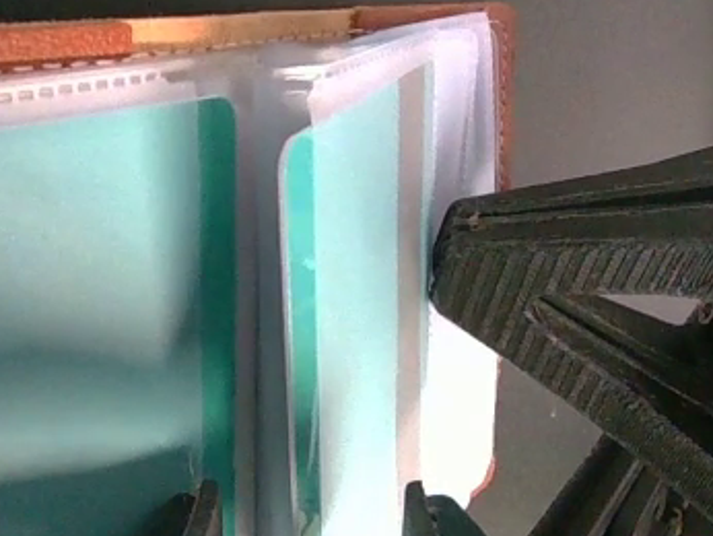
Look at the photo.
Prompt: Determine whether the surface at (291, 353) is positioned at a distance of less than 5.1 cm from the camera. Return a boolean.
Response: False

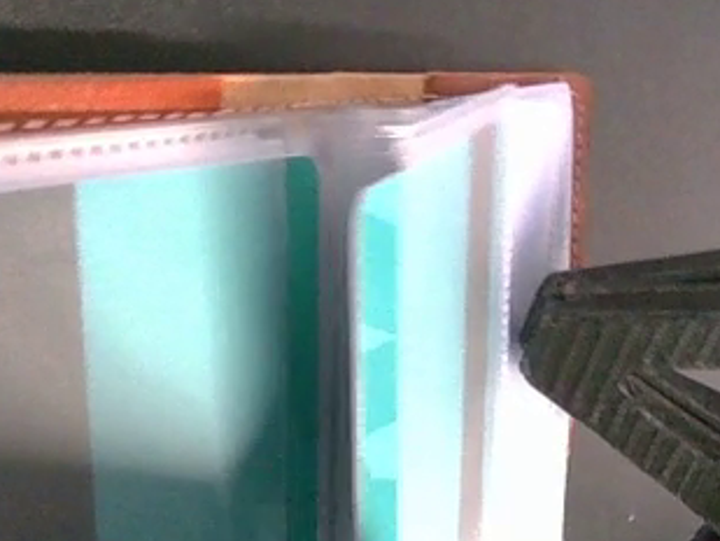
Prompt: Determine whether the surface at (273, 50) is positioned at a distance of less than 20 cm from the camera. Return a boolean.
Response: True

